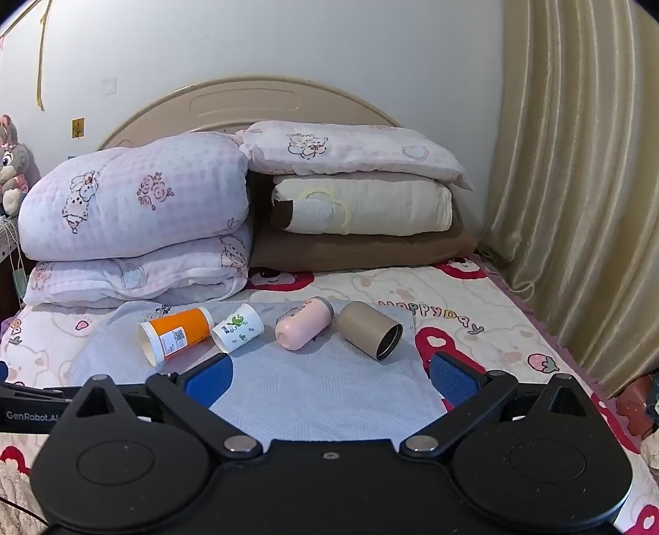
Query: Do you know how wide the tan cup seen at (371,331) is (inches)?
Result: 2.9 in
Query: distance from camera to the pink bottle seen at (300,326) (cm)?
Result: 52.9 cm
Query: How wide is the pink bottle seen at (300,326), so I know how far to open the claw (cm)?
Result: 5.7 cm
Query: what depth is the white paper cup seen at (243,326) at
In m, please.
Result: 0.516 m
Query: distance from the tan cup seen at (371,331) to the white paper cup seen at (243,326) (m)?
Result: 0.221 m
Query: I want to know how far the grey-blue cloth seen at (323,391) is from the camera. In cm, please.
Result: 46.8 cm
